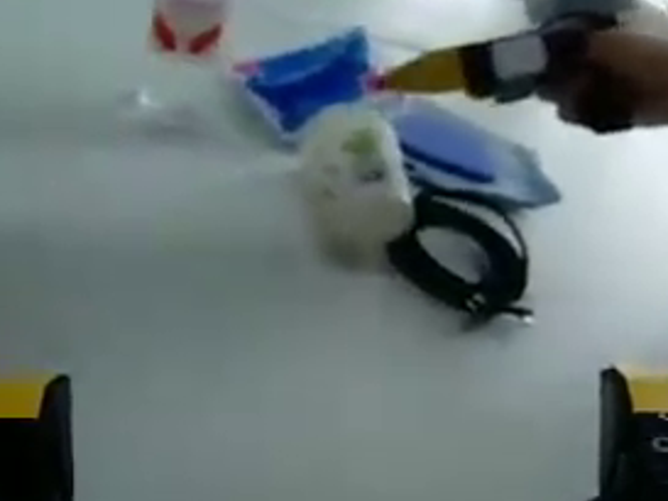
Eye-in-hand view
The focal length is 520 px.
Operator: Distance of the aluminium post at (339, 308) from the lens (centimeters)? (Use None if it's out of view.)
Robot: None
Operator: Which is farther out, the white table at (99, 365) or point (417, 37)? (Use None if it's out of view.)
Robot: point (417, 37)
